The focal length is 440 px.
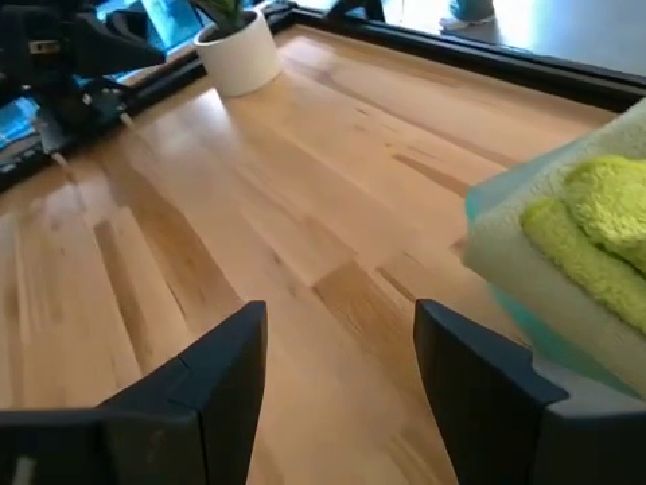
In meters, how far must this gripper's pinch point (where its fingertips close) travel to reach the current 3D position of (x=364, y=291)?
0.195

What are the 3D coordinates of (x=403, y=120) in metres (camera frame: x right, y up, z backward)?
(0.077, 0.118, -0.432)

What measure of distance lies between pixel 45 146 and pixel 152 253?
337 mm

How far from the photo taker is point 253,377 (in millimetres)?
88

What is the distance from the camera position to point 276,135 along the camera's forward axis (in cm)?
48.4

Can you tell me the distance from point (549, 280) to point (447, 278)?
0.126 m

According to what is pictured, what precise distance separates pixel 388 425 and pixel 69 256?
363 millimetres

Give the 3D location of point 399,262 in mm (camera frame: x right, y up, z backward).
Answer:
(53, -14, -313)

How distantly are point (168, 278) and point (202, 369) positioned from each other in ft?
1.053

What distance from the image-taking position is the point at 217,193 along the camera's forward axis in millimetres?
438

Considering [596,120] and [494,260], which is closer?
[494,260]

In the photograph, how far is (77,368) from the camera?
0.327 metres

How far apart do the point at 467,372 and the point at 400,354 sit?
0.190m

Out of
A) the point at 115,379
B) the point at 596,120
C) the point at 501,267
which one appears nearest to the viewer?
the point at 501,267

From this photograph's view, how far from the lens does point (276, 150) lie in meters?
0.461

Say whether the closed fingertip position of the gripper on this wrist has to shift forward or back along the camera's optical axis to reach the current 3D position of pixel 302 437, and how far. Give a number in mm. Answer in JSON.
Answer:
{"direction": "forward", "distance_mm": 135}

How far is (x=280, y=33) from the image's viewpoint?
70.5 centimetres

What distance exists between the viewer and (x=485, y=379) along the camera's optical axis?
0.242 feet

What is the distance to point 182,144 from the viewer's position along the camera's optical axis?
0.534 m

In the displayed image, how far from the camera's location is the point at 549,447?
0.192 ft

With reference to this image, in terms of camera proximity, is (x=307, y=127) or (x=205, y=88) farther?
(x=205, y=88)

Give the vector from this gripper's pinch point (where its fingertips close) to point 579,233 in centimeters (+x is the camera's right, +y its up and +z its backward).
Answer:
(8.5, 2.2, -5.0)

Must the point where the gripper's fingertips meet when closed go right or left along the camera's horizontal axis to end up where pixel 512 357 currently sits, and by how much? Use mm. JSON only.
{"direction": "right", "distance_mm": 27}

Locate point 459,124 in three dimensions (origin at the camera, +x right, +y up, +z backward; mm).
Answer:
(123, 106, -403)

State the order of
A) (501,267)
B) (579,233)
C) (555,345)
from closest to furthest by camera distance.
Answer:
(579,233) → (501,267) → (555,345)

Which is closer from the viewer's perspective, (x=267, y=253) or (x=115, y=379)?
(x=115, y=379)

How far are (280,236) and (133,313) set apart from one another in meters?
0.135
